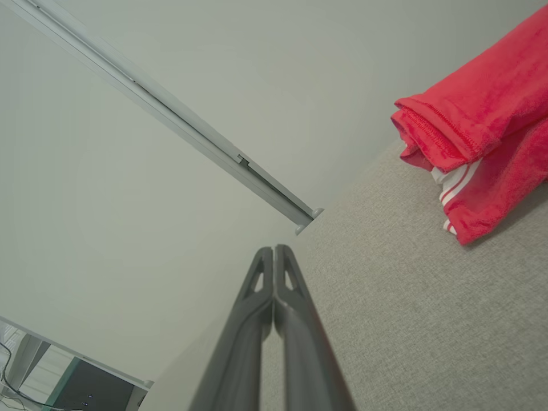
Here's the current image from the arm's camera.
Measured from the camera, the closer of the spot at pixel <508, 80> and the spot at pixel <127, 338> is the spot at pixel <508, 80>.
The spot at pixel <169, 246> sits 869 mm from the camera.
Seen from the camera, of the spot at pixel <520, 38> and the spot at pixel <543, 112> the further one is the spot at pixel <520, 38>.
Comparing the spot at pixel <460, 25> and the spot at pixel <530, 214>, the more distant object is the spot at pixel <460, 25>.
